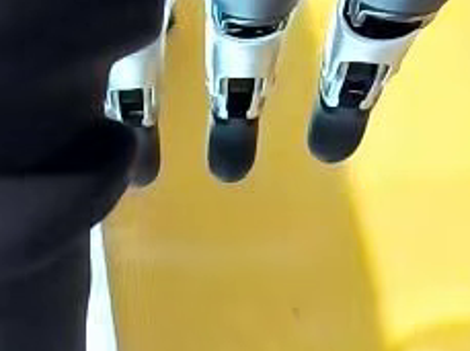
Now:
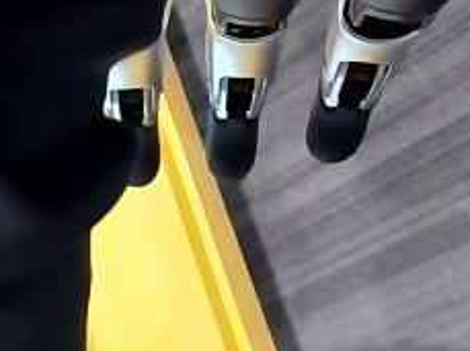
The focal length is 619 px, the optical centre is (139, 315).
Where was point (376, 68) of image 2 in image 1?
on the gripper
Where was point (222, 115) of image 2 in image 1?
on the gripper
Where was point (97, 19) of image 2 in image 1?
on the gripper
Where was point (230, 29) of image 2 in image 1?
on the gripper
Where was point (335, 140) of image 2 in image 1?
on the gripper
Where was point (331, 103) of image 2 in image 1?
on the gripper
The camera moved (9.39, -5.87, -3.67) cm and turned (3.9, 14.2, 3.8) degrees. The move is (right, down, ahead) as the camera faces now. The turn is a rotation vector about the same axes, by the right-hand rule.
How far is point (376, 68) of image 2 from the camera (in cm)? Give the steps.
In image 1: it moves with the camera, so can't triangulate
Estimated depth ≈ 14.5 cm
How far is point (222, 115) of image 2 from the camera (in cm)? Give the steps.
In image 1: it moves with the camera, so can't triangulate
Estimated depth ≈ 17.5 cm
